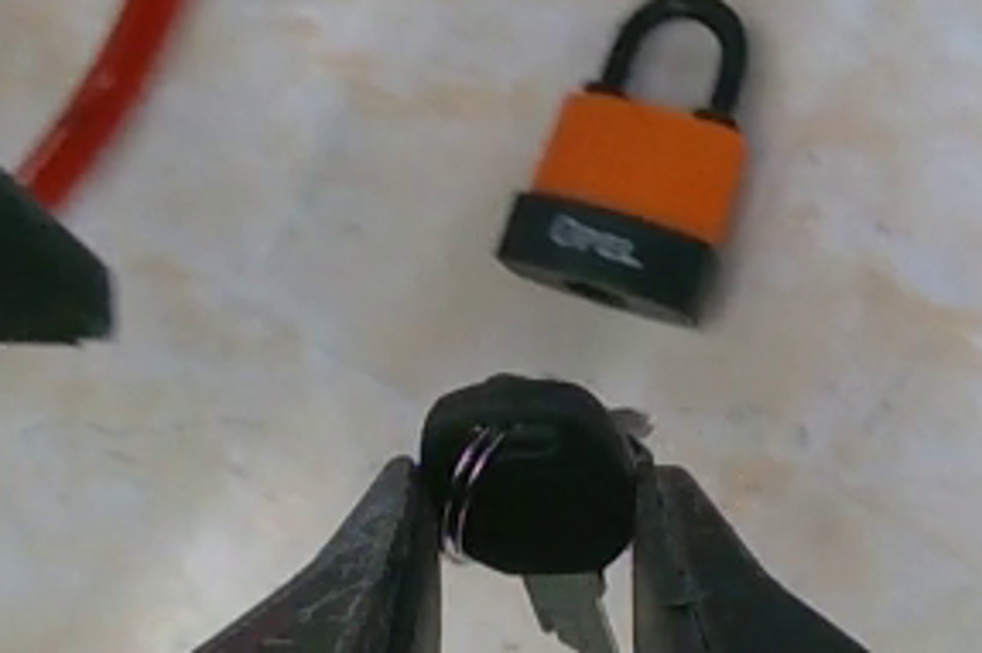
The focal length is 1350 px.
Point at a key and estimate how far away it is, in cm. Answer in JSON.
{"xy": [532, 470], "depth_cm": 14.5}
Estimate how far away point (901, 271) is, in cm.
28.6
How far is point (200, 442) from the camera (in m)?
0.32
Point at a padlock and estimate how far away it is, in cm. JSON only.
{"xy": [624, 220], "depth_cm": 27.9}
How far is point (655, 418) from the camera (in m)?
0.29
